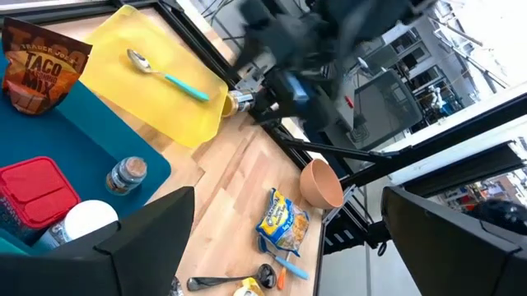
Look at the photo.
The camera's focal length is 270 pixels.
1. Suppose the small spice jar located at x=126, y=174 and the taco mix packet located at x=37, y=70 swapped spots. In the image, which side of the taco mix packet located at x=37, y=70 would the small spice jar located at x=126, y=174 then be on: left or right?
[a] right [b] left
b
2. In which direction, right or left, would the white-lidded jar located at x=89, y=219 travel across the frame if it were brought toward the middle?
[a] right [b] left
a
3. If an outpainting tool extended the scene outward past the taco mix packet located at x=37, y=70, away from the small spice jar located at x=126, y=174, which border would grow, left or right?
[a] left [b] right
a
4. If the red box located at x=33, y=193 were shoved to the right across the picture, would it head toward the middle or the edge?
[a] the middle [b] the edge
a
